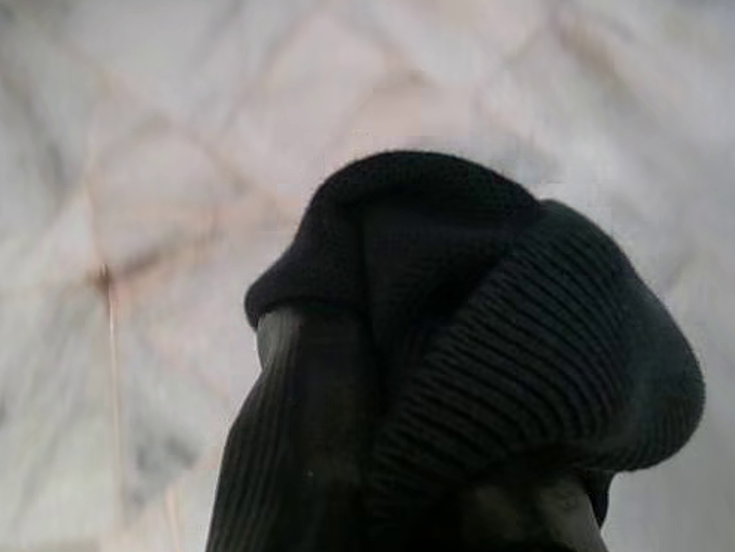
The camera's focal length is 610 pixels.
Input: Looking at this photo, what's the depth of the point at (689, 267) (inches)? Use a full sentence.
Output: By my estimate, the point at (689, 267) is 27.5 in from the camera.
Input: Give me the depth of the point at (29, 67). Answer in inches. Use a full sentence.
Output: The point at (29, 67) lies at roughly 32.8 in from the camera.
Input: Taking 40 in as the threshold, is the point at (75, 408) beyond it from the camera?
Output: no
Input: Work out how far the point at (40, 203) is from the camera's viewpoint. Answer in inches. Use a full sentence.
Output: The distance between the lens and the point at (40, 203) is 31.0 in.
Input: Please report the distance between the lens and the point at (316, 70). Answer in inches. Use a full sentence.
Output: The distance between the lens and the point at (316, 70) is 31.7 in.
Input: i need the depth for the point at (46, 521)
Answer in inches. Use a full sentence.
Output: The point at (46, 521) lies at roughly 26.5 in from the camera.
Input: How much is the distance from the point at (40, 203) to the point at (75, 408) (inches)? Use a full sentence.
Output: The point at (40, 203) and the point at (75, 408) sit about 11.2 in from each other.
Input: What distance separates the point at (720, 400) from the camera (inches)? Use a full sentence.
Output: The point at (720, 400) lies at roughly 26.1 in from the camera.
